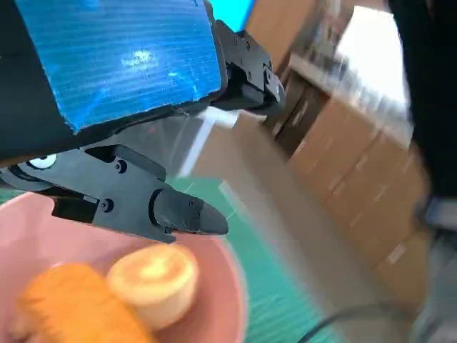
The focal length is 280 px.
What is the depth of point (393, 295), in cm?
178.5
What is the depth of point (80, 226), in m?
0.256
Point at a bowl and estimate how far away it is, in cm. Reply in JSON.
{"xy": [228, 286], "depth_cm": 23.7}
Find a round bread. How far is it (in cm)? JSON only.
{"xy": [153, 281], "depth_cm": 23.8}
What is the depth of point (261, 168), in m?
2.534
